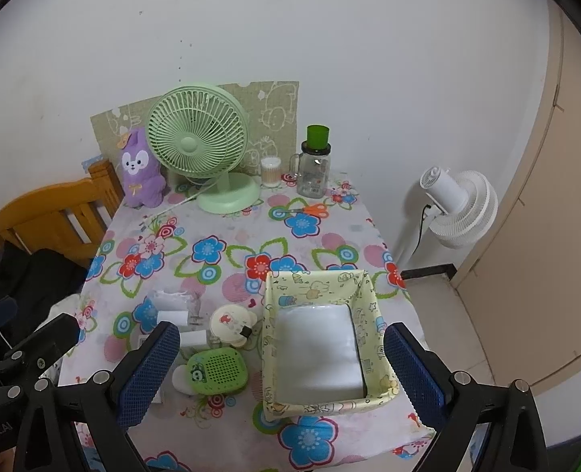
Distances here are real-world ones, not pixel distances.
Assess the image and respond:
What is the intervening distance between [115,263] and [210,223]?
10.12 inches

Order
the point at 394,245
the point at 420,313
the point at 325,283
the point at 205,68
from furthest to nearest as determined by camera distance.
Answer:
the point at 420,313 > the point at 394,245 > the point at 205,68 > the point at 325,283

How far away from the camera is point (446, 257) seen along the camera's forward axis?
4.149 feet

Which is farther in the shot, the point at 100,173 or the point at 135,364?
the point at 100,173

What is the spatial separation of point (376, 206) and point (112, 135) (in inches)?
36.97

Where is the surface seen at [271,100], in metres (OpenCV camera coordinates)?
(-0.048, -0.363, 0.589)

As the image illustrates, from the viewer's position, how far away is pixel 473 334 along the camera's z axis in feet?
3.536

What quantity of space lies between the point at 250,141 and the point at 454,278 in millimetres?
1408

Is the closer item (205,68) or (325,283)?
(325,283)

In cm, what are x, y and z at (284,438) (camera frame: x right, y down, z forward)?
(-0.6, 28.4, 26.4)

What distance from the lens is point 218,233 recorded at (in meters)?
0.552

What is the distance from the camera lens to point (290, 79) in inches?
21.83

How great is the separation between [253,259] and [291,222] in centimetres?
14.2

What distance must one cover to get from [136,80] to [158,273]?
1.665 ft

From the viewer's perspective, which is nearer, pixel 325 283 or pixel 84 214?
pixel 325 283

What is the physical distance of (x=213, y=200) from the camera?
2.004ft

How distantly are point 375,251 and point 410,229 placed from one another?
0.617m

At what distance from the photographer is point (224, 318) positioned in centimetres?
39.5

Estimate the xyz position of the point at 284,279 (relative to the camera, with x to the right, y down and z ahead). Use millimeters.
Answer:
(-9, 64, 361)

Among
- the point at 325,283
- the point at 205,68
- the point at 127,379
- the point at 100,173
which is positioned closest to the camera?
the point at 127,379

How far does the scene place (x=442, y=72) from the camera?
54.0cm

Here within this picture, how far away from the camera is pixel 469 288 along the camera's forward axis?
3.856ft

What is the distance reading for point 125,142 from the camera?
536mm
